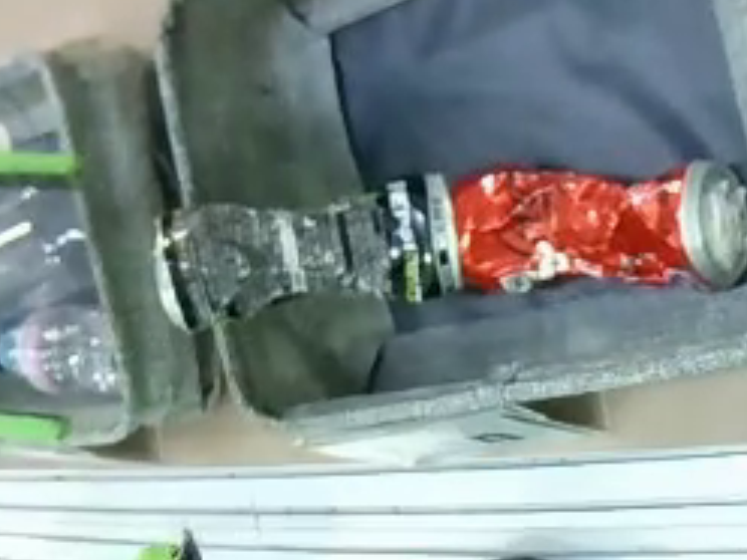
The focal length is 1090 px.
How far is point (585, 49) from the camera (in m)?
0.469
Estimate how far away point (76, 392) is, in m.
0.625
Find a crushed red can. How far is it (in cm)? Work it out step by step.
Position in the image: (531, 230)
Edge pixels: (600, 177), (601, 279)
Apparent size = √((601 - 600)² + (279 - 177)²) = 102 px
Actual size ≈ 4.3 cm
Distance = focal length · actual size / apparent size = 1090 · 4.3 / 102 = 46.0 cm
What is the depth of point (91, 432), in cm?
58.8
